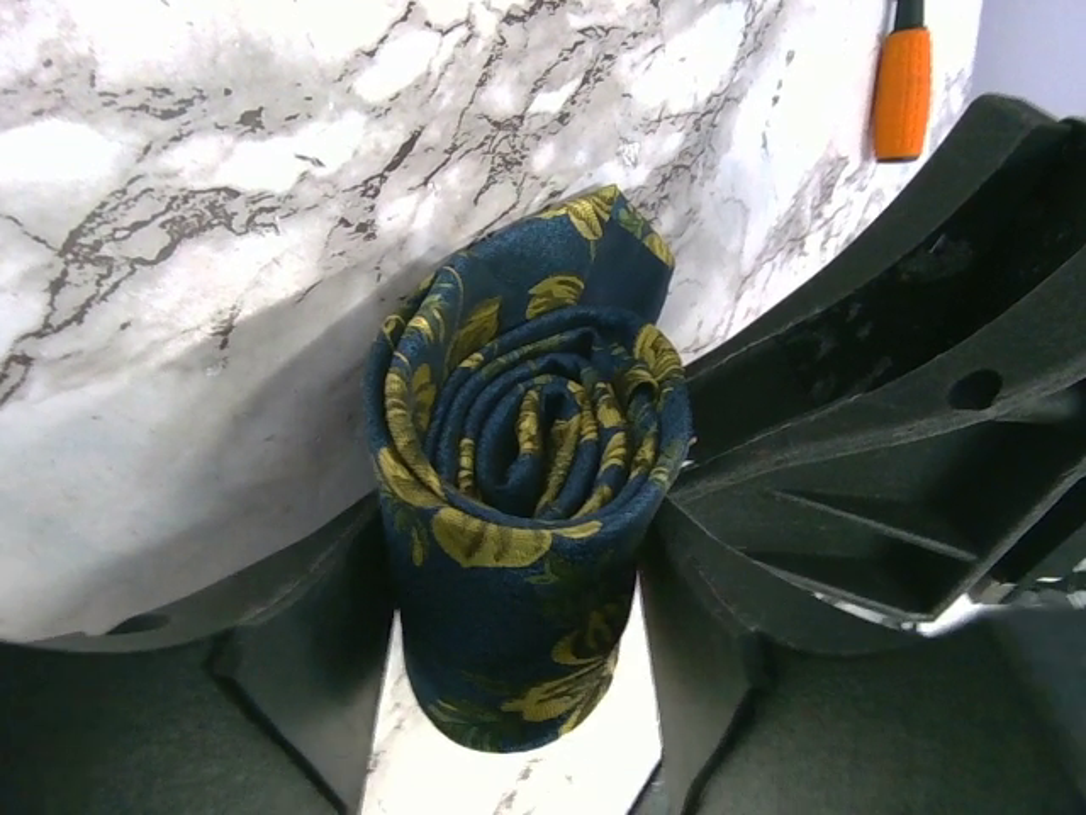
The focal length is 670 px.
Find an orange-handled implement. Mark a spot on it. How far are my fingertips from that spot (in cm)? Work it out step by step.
Where the fingertips would meet: pixel (518, 500), depth ≈ 14.9 cm
Orange-handled implement: pixel (903, 85), depth ≈ 34.5 cm
Ahead = object depth - fingertip depth = 34.5 - 14.9 = 19.6 cm
Right of the fingertips ≈ 19.3 cm
Down from the fingertips ≈ -19.2 cm
Straight-line distance = √(ahead² + right² + down²) = √(19.6² + 19.3² + (-19.2)²) = 33.5 cm
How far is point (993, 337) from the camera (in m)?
0.126
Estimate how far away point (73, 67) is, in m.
0.093
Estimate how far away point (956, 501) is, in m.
0.148
